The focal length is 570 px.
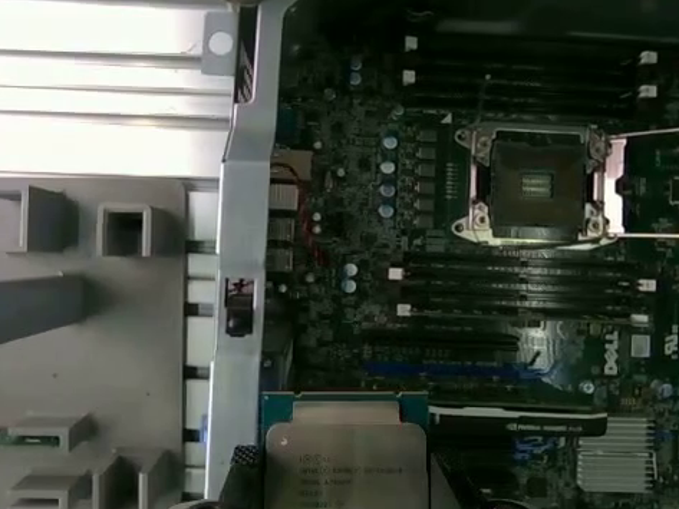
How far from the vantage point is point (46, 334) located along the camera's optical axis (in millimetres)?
350

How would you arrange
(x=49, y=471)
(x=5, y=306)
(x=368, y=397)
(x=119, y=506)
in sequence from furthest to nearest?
(x=49, y=471) > (x=119, y=506) > (x=5, y=306) > (x=368, y=397)

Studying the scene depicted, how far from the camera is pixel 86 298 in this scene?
1.152ft

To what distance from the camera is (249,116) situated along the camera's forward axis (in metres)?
0.207

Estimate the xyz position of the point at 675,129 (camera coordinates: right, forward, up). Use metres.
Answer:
(0.205, 0.345, 0.076)

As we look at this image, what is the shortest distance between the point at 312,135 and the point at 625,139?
18.5 cm

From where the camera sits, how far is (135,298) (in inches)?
13.88

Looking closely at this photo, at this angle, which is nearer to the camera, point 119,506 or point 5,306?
point 5,306

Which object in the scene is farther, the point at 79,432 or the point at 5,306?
the point at 79,432

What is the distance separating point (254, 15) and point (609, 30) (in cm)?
23.5

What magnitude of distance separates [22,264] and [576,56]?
0.368 metres

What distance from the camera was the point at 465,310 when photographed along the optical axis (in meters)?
0.344

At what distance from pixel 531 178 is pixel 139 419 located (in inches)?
11.13

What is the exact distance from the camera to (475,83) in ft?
1.126

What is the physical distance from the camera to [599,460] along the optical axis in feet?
1.126

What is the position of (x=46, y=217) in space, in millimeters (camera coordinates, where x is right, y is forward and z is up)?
(-174, 331, 22)

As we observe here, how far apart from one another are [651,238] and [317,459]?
0.954 ft

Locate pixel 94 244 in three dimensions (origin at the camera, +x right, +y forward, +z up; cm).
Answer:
(-15.4, 35.2, 0.6)

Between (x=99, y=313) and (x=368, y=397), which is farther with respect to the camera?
(x=99, y=313)

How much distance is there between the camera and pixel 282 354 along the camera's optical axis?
24.1cm

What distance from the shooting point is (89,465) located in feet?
1.152

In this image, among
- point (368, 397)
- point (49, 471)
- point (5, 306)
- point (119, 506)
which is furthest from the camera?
point (49, 471)

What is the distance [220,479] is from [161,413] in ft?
0.587
